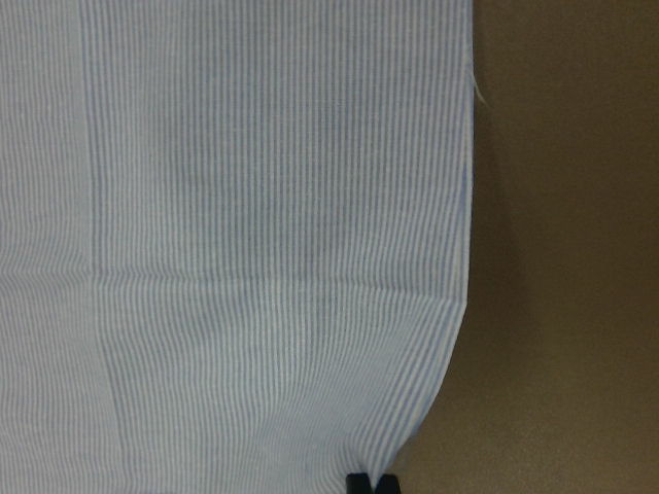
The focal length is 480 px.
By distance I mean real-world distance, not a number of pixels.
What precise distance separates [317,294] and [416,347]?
44mm

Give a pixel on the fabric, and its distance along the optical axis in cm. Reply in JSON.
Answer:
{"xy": [256, 206], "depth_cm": 19.2}

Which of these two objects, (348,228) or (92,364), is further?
(92,364)

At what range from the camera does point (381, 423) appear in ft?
0.564

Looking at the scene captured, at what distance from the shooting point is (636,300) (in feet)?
0.587

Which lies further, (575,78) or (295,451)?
(295,451)

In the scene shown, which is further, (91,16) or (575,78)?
(91,16)

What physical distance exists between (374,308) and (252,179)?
7.1 centimetres

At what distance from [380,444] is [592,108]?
0.465 ft

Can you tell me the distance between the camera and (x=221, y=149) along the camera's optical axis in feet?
0.625

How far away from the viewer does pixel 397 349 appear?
185 millimetres

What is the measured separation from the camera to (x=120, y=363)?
21.3 cm

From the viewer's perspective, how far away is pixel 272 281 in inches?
7.76

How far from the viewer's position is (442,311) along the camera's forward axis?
0.186 metres

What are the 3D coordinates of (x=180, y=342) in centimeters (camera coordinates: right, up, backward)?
(-6.5, -4.2, -20.6)

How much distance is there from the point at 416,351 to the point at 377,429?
1.27 inches

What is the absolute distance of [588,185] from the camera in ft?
0.574

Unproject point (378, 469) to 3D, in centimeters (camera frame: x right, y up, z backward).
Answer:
(1.6, -7.7, -16.3)
